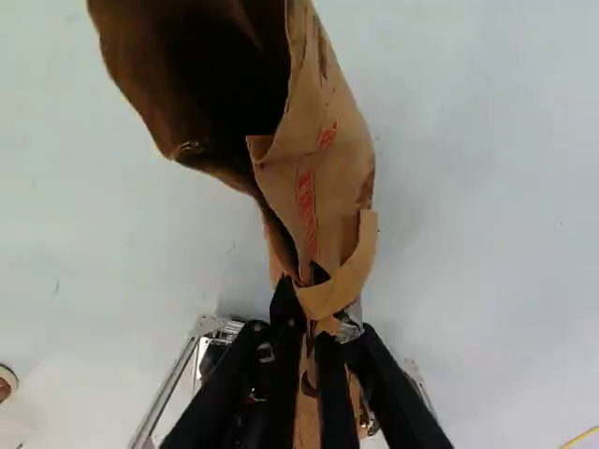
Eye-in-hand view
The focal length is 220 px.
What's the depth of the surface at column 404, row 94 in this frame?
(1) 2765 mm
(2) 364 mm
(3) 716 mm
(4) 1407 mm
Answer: 2
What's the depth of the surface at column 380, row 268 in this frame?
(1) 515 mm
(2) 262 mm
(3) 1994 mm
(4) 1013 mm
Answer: 1
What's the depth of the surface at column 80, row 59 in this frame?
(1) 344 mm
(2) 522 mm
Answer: 1
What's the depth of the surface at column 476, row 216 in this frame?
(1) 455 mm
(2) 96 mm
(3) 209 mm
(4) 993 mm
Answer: 1
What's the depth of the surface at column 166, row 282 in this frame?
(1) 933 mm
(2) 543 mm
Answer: 2
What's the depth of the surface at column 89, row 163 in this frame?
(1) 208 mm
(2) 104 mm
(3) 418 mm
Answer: 3
